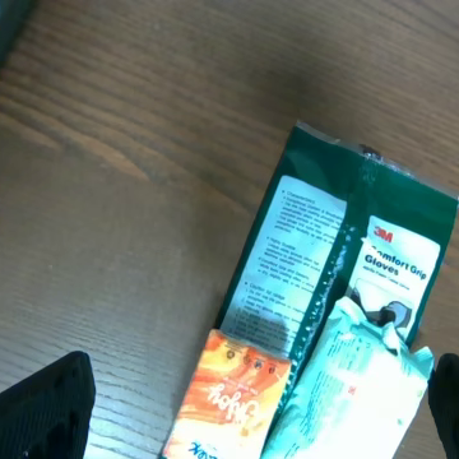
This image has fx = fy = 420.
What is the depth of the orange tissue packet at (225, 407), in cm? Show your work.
Physical span ~ 5.0 cm
Edge pixels: (186, 392), (269, 424)
Apparent span = sqrt((269 - 186)**2 + (424 - 392)**2) = 89 px
Distance = focal length * physical span / apparent span = 420 * 5.0 / 89 = 23.6 cm
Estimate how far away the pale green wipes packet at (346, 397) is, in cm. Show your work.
Physical span ~ 7.3 cm
Edge pixels: (301, 375), (407, 427)
Apparent span = sqrt((407 - 301)**2 + (427 - 375)**2) = 118 px
Distance = focal length * physical span / apparent span = 420 * 7.3 / 118 = 26.0 cm
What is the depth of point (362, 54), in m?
0.324
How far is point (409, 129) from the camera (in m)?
0.322
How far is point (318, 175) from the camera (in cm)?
29.7
